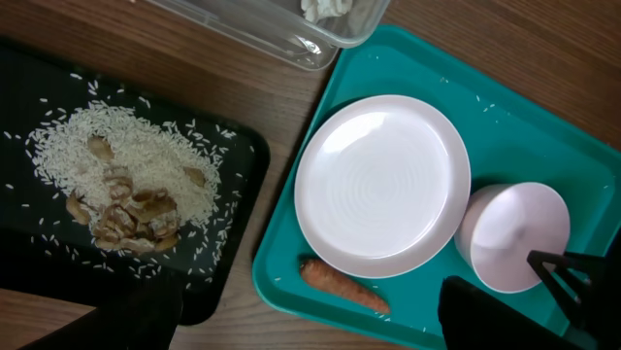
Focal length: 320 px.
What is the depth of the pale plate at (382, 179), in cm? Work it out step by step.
Physical size ≈ 19.0 cm
Edges: (382, 95), (382, 277)
Size in the image = 277 − 95 = 182 px
Depth = focal length × physical size ÷ size in the image = 320 × 19.0 ÷ 182 = 33.4 cm
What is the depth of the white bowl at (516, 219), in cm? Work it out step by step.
Physical size ≈ 12.0 cm
Edges: (476, 275), (547, 186)
Size in the image = √((547 − 476)² + (275 − 186)²) = 114 px
Depth = focal length × physical size ÷ size in the image = 320 × 12.0 ÷ 114 = 33.7 cm
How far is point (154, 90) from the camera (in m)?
0.28
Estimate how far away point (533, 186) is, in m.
0.33
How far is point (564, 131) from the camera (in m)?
0.35
